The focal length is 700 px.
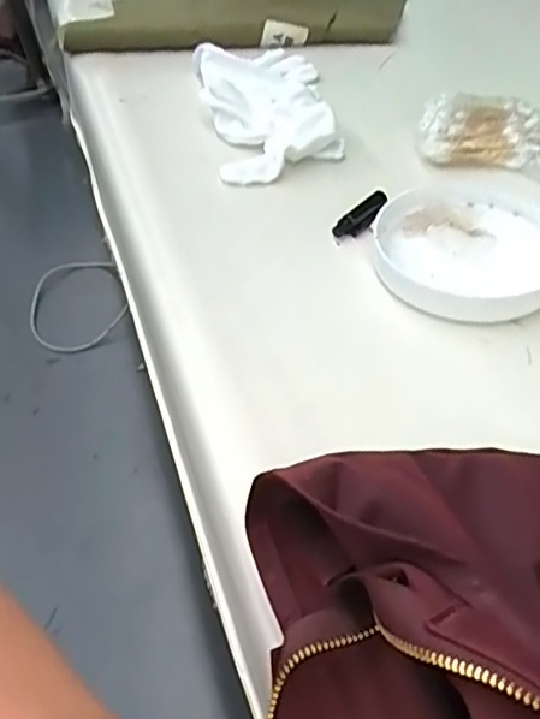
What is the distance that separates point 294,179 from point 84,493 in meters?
0.929

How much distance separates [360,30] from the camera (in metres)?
0.667

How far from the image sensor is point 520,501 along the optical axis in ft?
0.835

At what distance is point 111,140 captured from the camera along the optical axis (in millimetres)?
595

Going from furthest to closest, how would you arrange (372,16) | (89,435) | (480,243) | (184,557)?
1. (89,435)
2. (184,557)
3. (372,16)
4. (480,243)

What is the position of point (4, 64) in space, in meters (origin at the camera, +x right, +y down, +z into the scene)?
(-0.822, -0.913, 2.184)

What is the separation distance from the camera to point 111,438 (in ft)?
4.262

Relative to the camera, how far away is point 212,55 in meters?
0.572

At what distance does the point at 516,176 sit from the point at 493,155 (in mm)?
21

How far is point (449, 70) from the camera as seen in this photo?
0.657 meters

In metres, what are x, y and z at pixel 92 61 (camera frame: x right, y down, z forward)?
(-0.164, -0.274, 0.649)

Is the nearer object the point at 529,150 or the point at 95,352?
the point at 529,150

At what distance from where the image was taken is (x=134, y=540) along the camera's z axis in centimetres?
114.1

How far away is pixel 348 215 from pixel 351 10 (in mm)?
329

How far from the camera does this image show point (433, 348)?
16.31 inches

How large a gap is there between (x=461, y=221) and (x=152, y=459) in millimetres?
867

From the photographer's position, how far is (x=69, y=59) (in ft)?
2.119

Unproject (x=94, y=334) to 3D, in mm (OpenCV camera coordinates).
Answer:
(-363, -51, 1452)

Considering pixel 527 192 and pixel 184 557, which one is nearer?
pixel 527 192

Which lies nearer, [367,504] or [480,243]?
[367,504]

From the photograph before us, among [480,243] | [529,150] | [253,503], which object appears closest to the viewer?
[253,503]

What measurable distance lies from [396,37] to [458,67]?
6.9cm

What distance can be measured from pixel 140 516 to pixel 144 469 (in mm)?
82
